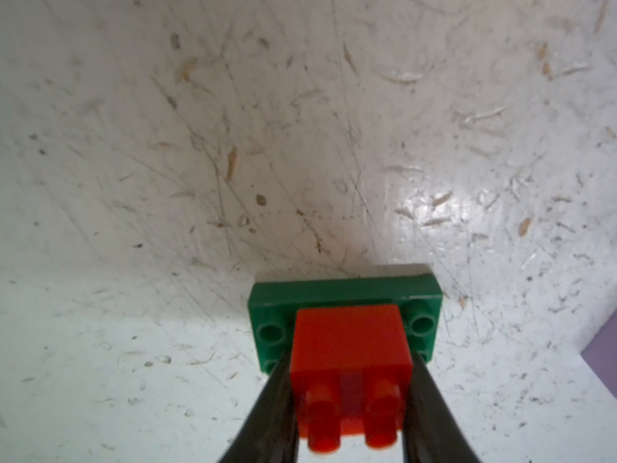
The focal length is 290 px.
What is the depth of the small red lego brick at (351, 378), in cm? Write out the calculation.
Actual span: about 3.1 cm
Endpoints: (291, 381), (410, 376)
Span in the image = sqrt((410 - 291)^2 + (381 - 376)^2) = 119 px
Distance = focal length * actual span / span in the image = 290 * 3.1 / 119 = 7.6 cm
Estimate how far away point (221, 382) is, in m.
0.118
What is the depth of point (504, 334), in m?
0.117
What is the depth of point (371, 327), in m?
0.082
